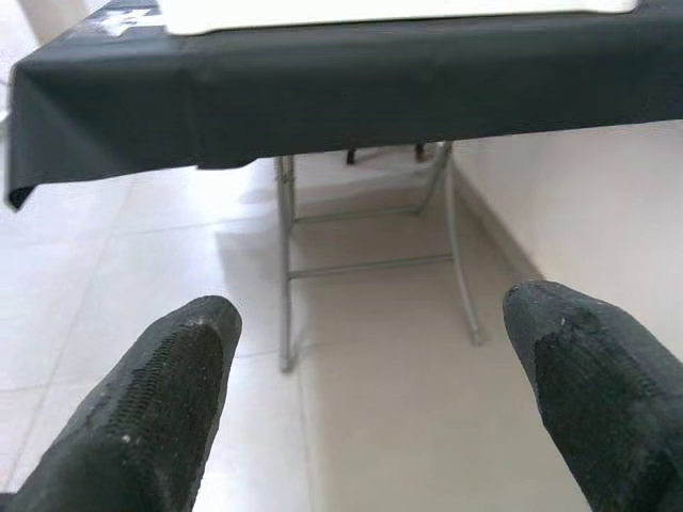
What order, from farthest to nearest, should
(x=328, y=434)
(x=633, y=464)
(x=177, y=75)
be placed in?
(x=328, y=434) → (x=177, y=75) → (x=633, y=464)

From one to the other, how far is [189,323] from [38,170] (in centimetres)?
49.4

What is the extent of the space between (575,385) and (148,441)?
0.068m

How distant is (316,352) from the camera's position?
1.028 meters

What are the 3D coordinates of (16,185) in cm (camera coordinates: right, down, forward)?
(-34.4, -7.1, 45.4)

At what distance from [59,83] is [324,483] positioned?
0.757 meters

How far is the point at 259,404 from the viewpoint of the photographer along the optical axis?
36.40 inches

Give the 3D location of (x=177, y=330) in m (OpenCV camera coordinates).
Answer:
(-0.030, 0.014, 0.079)

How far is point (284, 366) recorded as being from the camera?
998mm

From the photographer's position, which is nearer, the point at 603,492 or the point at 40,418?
the point at 603,492

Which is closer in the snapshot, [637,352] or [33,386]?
[637,352]

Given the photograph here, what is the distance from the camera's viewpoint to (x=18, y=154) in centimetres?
45.3

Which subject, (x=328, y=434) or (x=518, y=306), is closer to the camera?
(x=518, y=306)

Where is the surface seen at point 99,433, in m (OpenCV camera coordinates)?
(-0.033, 0.025, 0.059)

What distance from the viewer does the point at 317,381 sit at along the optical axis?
3.172ft

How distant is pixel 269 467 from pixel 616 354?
88.0 centimetres

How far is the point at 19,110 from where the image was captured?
0.444 metres

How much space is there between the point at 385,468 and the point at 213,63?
75.1cm

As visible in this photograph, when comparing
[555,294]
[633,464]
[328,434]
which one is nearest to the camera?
[633,464]

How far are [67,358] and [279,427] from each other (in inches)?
21.65

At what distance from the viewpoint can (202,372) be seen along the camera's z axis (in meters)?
0.077

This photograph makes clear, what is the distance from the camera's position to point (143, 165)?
497mm

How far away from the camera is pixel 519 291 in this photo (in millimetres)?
96
